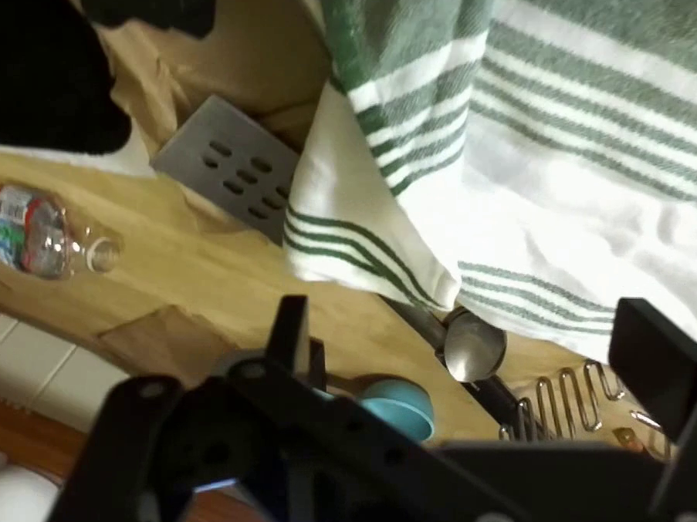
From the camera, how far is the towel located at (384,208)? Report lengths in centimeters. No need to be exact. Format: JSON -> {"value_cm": 31}
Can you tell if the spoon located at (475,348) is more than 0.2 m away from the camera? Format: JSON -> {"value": true}
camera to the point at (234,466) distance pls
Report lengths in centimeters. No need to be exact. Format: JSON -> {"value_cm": 12}
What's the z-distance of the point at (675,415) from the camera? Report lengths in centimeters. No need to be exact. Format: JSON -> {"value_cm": 13}
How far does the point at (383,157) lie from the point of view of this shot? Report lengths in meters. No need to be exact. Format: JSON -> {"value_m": 0.28}
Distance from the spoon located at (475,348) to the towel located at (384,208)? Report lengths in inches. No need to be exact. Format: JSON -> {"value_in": 6}
